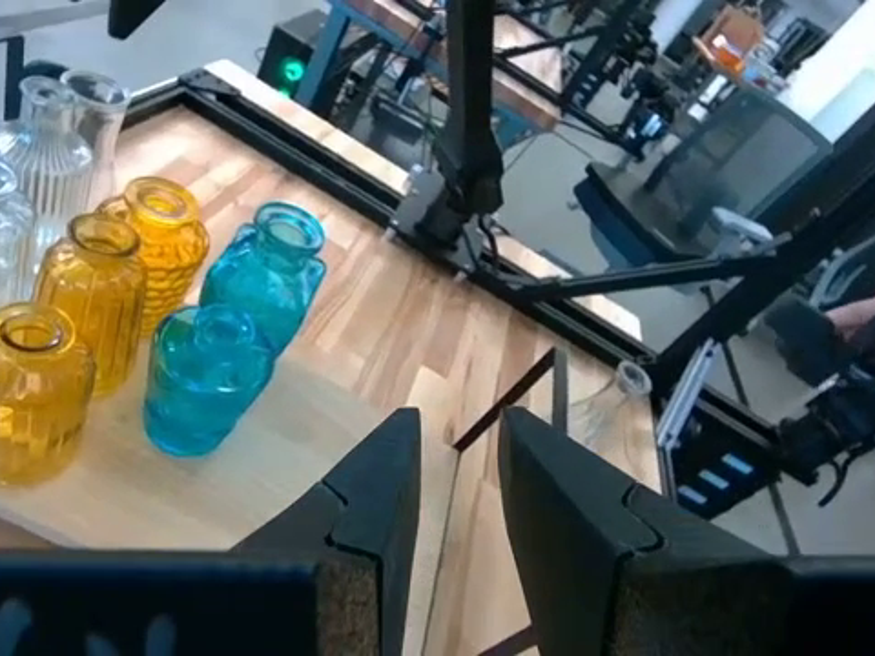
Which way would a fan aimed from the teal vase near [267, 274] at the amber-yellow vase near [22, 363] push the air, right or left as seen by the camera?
Left.
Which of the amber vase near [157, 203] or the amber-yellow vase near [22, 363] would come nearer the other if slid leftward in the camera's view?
The amber vase.
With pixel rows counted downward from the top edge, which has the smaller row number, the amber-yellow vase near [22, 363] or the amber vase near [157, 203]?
The amber vase.
